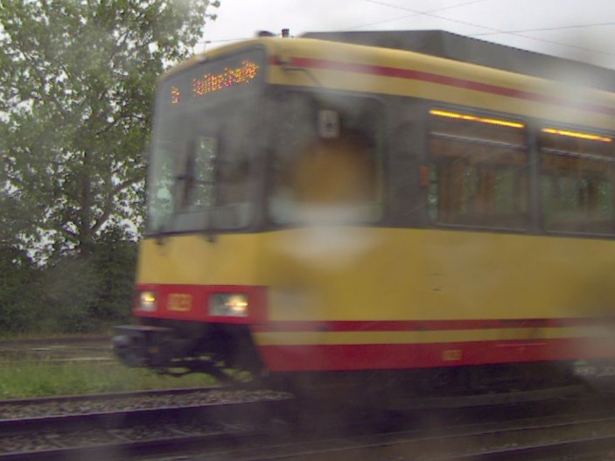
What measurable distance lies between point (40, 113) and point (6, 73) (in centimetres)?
447

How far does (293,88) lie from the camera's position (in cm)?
865

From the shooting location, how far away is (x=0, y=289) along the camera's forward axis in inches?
1011

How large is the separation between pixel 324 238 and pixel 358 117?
3.83 ft

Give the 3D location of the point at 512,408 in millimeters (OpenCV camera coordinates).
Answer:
(2040, 1772, 9448)

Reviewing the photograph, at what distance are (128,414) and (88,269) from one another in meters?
20.3

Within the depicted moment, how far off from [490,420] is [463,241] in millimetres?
1649

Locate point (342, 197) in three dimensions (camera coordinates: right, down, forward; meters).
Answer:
(0.29, -0.29, 8.16)

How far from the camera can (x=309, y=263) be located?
8.05 metres

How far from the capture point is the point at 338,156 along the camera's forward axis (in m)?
8.25

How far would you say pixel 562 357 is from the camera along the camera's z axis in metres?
10.2

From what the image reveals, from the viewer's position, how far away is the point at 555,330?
9.74m

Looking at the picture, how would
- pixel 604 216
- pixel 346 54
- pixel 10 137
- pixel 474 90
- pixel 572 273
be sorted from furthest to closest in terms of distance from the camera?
1. pixel 10 137
2. pixel 604 216
3. pixel 572 273
4. pixel 474 90
5. pixel 346 54

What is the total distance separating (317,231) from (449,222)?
4.66ft

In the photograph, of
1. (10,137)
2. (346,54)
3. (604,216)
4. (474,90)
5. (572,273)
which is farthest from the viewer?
(10,137)

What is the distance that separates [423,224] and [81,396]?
4.10 m

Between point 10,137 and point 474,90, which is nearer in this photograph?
point 474,90

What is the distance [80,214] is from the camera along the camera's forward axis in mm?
29172

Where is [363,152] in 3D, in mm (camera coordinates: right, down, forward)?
(477, -686, 8273)

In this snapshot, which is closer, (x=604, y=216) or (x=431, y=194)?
(x=431, y=194)

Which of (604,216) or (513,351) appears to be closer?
(513,351)

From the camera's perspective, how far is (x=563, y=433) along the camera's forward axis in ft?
25.9

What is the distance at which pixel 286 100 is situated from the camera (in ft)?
27.8
